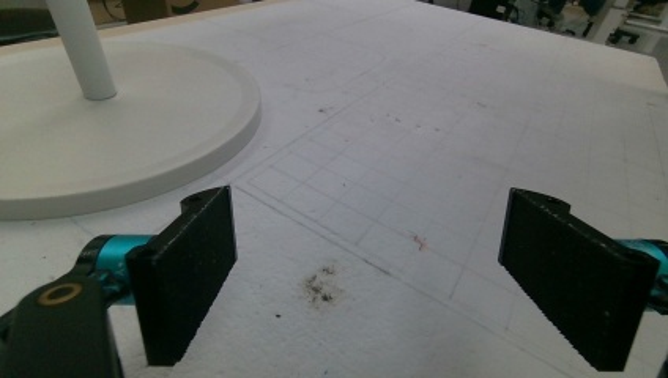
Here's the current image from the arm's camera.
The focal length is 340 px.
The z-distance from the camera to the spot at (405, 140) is 24.5 centimetres.
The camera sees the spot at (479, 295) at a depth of 15.0 centimetres.
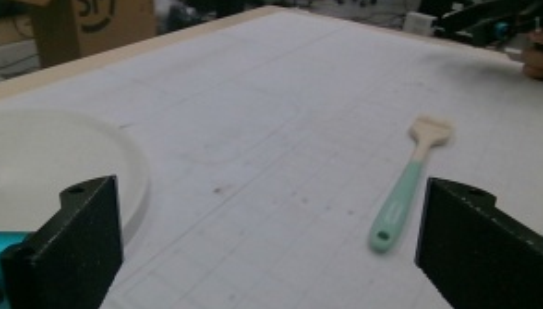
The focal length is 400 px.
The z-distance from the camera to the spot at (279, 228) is 24.7 centimetres.
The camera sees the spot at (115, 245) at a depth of 9.4 centimetres.
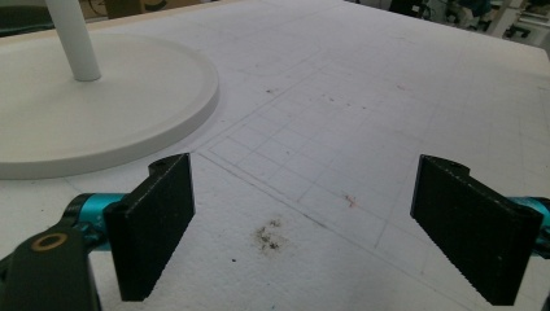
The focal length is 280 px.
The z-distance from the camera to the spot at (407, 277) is 13.5 centimetres.
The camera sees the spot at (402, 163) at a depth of 20.3 centimetres.
